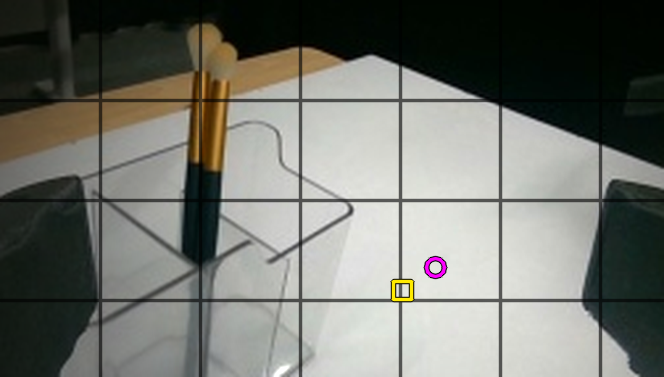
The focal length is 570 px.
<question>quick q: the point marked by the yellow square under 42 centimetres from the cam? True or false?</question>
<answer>True</answer>
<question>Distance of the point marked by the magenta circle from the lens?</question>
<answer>36.1 centimetres</answer>
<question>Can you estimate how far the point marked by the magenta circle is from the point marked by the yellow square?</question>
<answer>3.8 centimetres</answer>
